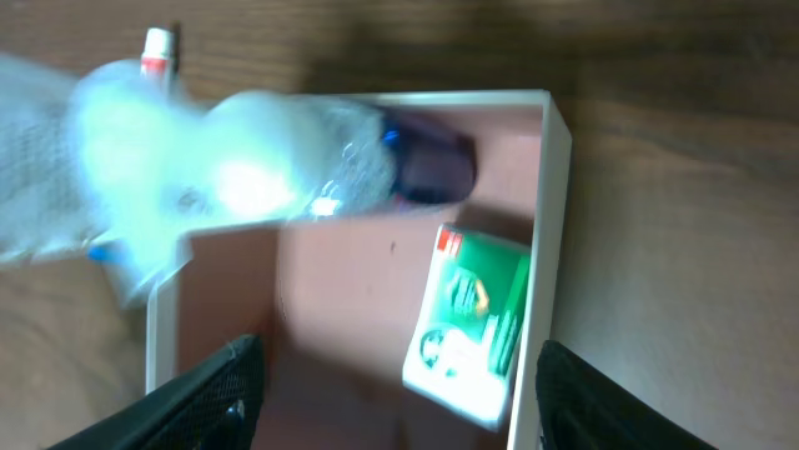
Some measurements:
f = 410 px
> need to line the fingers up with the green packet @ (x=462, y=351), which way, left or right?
For the green packet @ (x=462, y=351), it's right.
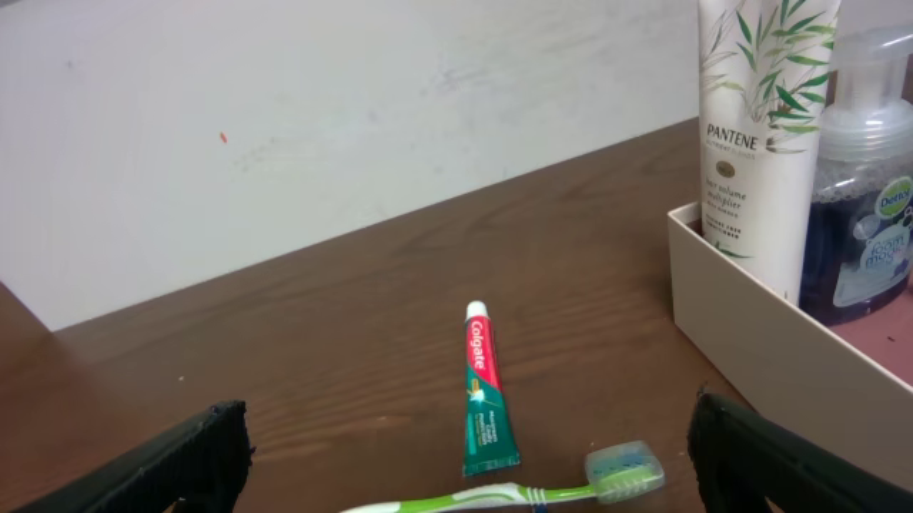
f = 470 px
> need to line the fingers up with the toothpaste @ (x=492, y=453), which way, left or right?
For the toothpaste @ (x=492, y=453), it's right.
